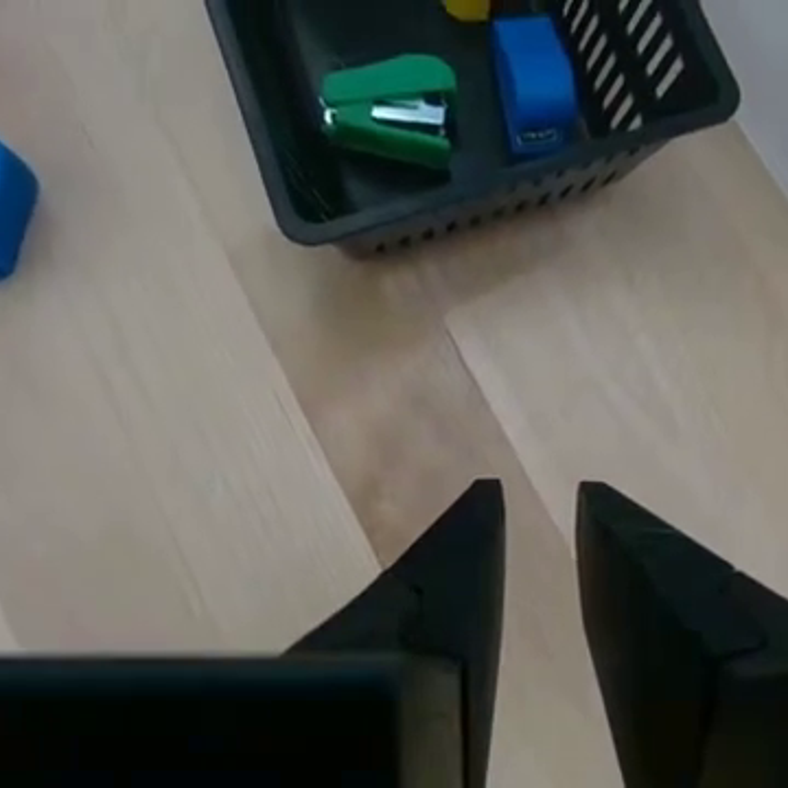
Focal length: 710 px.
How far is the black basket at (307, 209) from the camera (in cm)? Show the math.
Real size ≈ 10.4 cm
Edges: (246, 126), (703, 126)
Size in pixels = 703 − 246 = 457 px
Depth = focal length × real size ÷ size in pixels = 710 × 10.4 ÷ 457 = 16.2 cm
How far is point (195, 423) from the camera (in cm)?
19.7
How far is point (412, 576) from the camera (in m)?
0.072
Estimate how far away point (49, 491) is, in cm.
19.1
